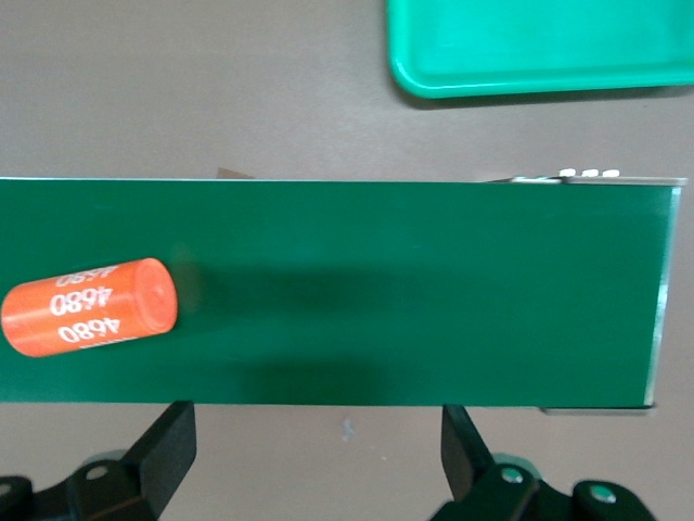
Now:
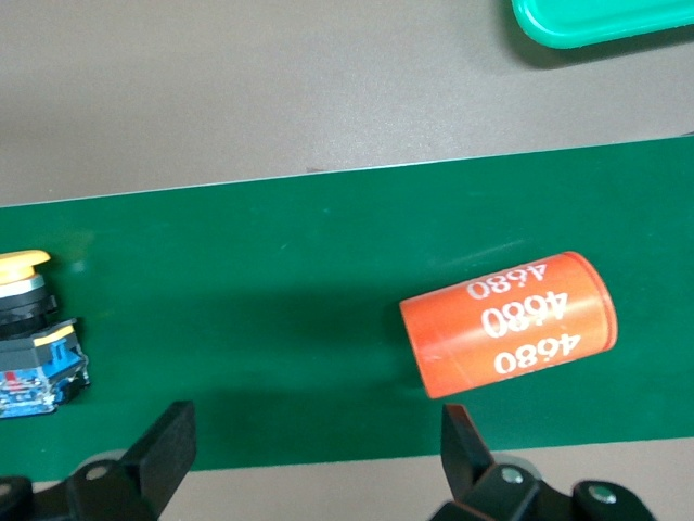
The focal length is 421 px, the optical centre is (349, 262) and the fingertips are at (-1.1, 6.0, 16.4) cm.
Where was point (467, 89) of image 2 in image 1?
[356, 117]
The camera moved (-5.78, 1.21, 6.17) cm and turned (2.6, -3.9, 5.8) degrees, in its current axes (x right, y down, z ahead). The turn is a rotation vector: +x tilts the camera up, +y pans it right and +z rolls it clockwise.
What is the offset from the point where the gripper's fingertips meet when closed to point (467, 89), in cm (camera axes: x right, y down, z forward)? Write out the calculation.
In image 1: (356, 117)
Lens distortion: small
With the camera's turn undone = (356, 117) rotated by (-2.6, 3.9, -5.8) degrees = (371, 136)
Shift in x = 371 − 467 = -96 px
Pixels from centre = 371 − 349 = 22 px
Depth = (focal length × move right − pixels from centre × move ahead) / shift = (421 × (-5.78) − 22 × 6.17) / (-96) = (-2433.38 − 135.74) / (-96) = -2569.12 / (-96) = 26.8 cm
Right of the camera = (x − centre x) × depth / focal length = (467 − 349) × 26.8 / 421 = 7.5 cm
Down from the camera = (y − centre y) × depth / focal length = (89 − 262) × 26.8 / 421 = -11.0 cm
From the fingertips = (right, down, depth) − fingertips = (7.5, -11.0, 26.8) − (-1.1, 6.0, 16.4) = (8.6, -17.0, 10.4) cm
If I closed now, would that point be between the fingertips? no
